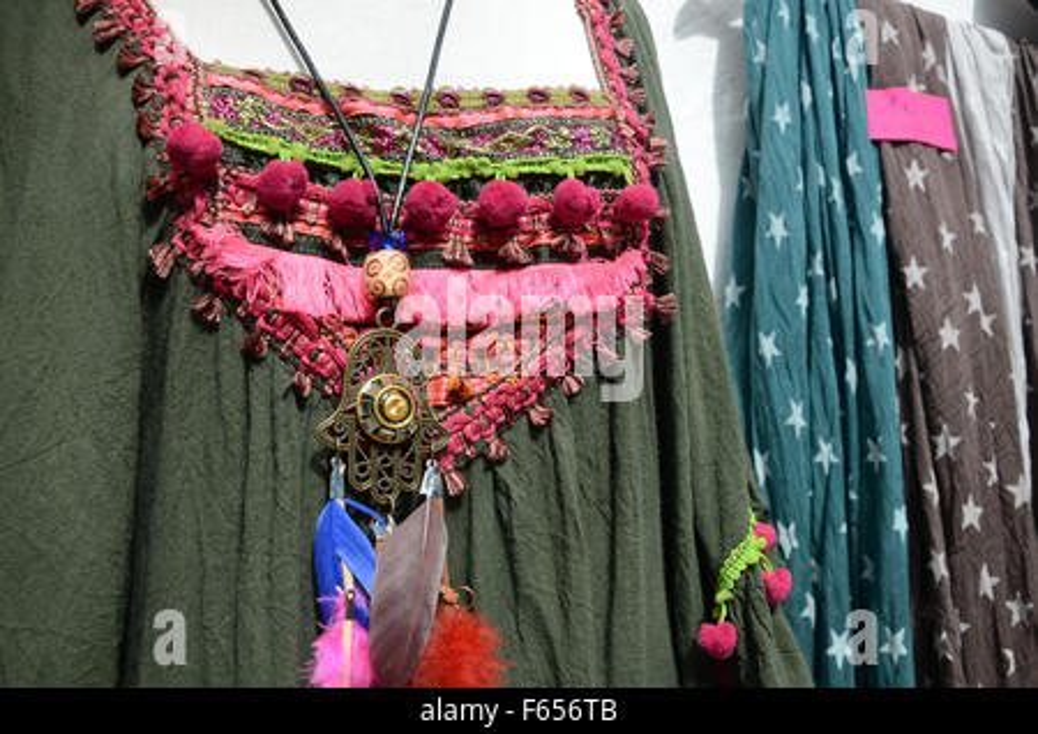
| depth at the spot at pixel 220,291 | 48 cm. |
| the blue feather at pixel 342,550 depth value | 48 cm. |
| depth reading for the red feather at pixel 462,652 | 46 cm. |
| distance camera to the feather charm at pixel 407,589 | 46 cm. |
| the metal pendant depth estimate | 48 cm. |
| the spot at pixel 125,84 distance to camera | 49 cm. |
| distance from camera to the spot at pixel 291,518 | 48 cm. |
